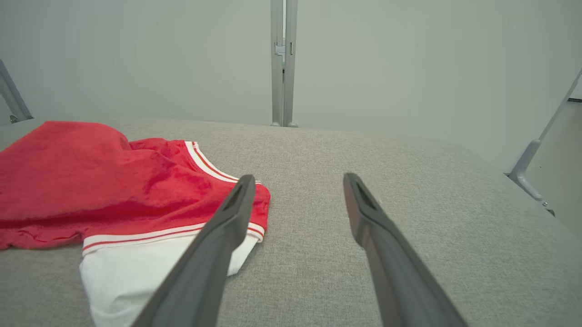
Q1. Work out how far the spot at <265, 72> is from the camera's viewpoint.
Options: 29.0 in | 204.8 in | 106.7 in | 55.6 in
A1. 29.0 in

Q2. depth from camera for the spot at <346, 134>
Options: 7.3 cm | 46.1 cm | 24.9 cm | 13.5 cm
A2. 46.1 cm

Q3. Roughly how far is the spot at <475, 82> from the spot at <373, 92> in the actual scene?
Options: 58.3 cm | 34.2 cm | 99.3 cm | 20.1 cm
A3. 34.2 cm

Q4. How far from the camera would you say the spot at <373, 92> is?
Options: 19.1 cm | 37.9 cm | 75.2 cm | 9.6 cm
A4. 75.2 cm

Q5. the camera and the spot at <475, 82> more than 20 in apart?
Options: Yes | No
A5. Yes

